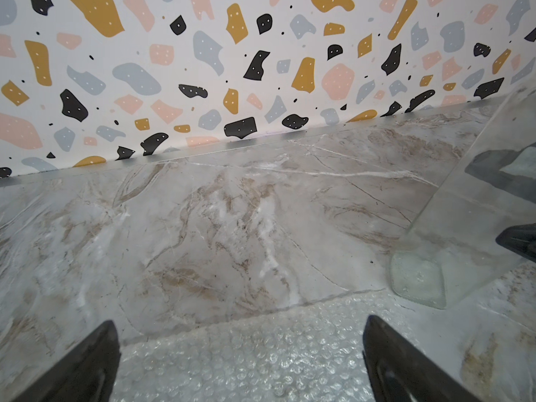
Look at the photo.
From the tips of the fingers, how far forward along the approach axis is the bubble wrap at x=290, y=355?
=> 7.0 centimeters
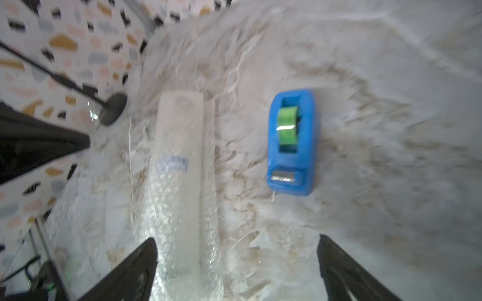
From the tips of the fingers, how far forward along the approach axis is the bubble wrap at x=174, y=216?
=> 9.3 centimeters
